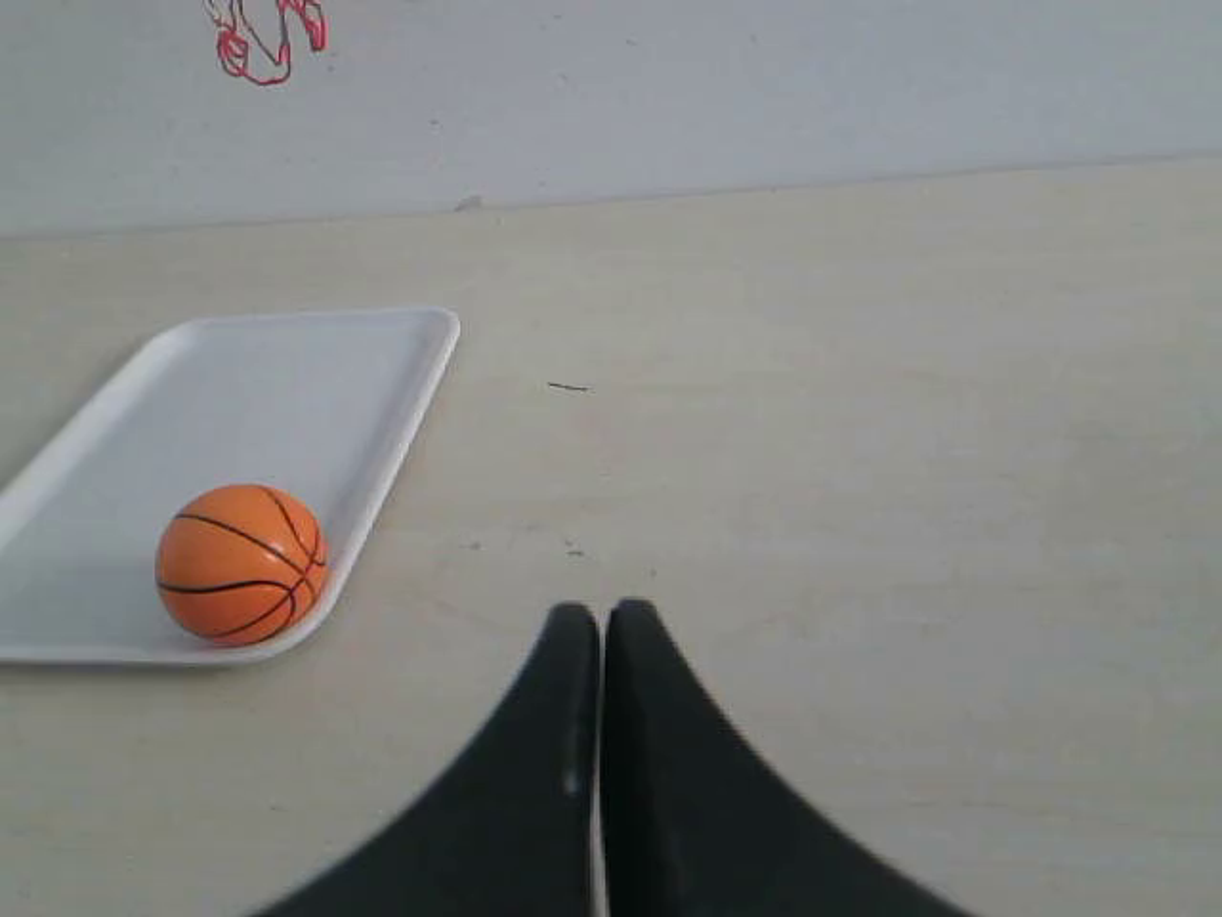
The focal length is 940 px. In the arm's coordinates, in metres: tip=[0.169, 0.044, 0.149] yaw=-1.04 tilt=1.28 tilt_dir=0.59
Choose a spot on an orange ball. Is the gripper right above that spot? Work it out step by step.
Orange ball: pixel (241, 562)
Spot straight below the gripper: below the picture
Gap right in the picture ≈ -0.151 m
Gap up in the picture ≈ 0.162 m
Picture right, in the arm's axes = (cos(yaw), sin(yaw)) = (cos(-1.04), sin(-1.04)) = (0.506, -0.862)
Picture up, in the arm's axes = (-sin(yaw), cos(yaw)) = (0.862, 0.506)
Move = gap right * picture right + gap up * picture up = -0.151 * (0.506, -0.862) + 0.162 * (0.862, 0.506) = (0.063, 0.212) m
Target = tip + move = (0.169, 0.044) + (0.063, 0.212) = (0.232, 0.256) m
Distance to move = sqrt(0.063^2 + 0.212^2) = 0.221 m
Lined up (within 0.02 m)? 0.221 >= 0.02, so no
